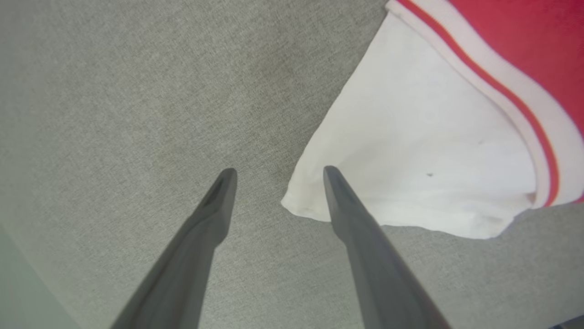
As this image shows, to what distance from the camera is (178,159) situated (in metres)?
0.156

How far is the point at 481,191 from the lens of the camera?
0.132 meters

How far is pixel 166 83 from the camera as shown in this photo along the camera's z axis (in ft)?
0.482

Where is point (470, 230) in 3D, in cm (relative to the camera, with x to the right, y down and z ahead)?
(11.5, 4.7, 14.0)

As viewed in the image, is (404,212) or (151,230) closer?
(404,212)

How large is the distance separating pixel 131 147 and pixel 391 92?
7.08 inches

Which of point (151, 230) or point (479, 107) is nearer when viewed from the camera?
point (479, 107)

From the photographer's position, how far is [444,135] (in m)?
0.127

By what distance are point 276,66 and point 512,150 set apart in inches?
5.62

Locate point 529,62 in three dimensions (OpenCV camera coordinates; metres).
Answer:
(0.127, -0.051, 0.111)

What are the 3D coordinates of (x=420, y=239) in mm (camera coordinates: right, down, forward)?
(85, 54, 145)

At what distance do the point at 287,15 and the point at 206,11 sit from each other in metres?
0.051

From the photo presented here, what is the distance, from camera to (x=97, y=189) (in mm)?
175

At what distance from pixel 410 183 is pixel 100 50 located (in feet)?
0.756

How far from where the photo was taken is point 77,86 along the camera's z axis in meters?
0.161

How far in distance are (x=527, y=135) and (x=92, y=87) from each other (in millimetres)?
282

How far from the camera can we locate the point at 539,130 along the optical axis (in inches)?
4.54

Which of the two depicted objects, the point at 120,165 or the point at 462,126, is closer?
the point at 462,126

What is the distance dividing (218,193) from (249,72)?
82 mm

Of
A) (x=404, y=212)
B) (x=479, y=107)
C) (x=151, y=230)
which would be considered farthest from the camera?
(x=151, y=230)

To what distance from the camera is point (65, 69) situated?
162 mm

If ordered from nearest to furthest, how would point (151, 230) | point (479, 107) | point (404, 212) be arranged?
point (479, 107) < point (404, 212) < point (151, 230)

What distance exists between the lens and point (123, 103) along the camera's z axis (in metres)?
0.156
